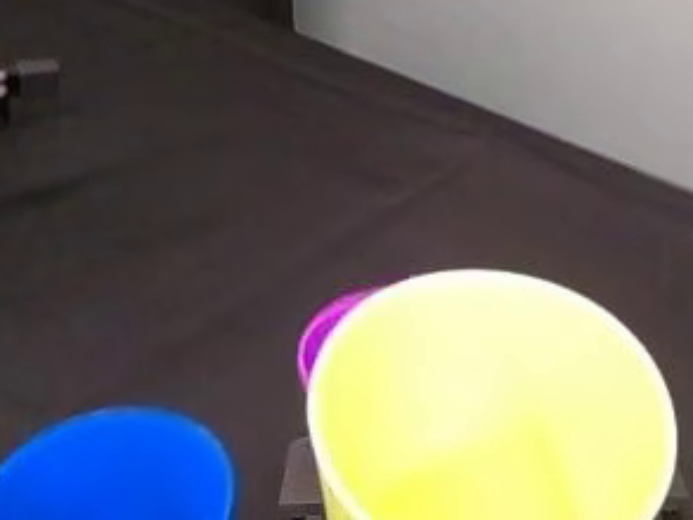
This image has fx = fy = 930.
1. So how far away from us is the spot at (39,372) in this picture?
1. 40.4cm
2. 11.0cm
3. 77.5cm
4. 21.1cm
1. 40.4cm
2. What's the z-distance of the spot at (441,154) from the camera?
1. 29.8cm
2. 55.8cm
2. 55.8cm
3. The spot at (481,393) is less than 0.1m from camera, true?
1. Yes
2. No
2. No
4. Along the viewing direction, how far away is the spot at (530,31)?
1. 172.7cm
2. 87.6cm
2. 87.6cm
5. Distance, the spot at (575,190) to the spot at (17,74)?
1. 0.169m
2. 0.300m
2. 0.300m
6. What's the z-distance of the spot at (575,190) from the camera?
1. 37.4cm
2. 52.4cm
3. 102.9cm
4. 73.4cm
2. 52.4cm
